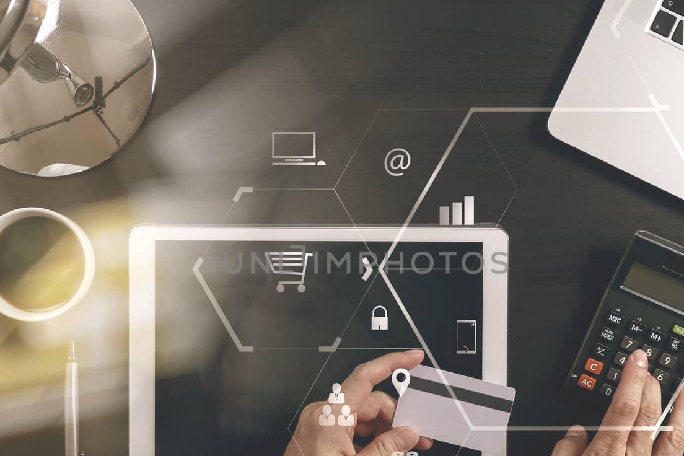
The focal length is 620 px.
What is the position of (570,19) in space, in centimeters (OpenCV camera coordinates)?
(27, -24, 72)

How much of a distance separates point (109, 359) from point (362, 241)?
0.33 meters

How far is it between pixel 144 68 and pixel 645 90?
56 centimetres

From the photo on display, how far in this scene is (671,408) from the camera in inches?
26.7

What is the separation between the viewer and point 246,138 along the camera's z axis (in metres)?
0.74

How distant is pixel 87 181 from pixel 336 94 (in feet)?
1.00

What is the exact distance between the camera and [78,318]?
728 millimetres

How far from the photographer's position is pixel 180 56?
29.0 inches

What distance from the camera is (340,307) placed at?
0.71 meters

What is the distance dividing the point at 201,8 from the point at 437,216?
0.37m

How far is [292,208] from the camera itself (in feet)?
2.39

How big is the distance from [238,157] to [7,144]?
25cm

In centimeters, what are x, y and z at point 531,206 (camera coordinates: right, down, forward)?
(22, -2, 72)

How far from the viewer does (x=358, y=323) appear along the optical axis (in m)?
0.71

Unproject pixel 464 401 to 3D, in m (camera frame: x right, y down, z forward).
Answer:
(0.14, 0.20, 0.70)

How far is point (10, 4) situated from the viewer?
0.45 meters

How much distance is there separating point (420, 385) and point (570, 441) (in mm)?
184

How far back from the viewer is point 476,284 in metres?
0.71
